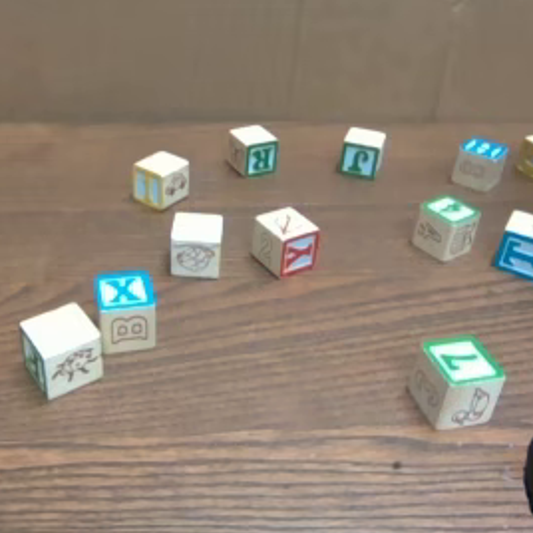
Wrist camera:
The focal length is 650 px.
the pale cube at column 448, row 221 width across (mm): 37
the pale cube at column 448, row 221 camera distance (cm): 41.7
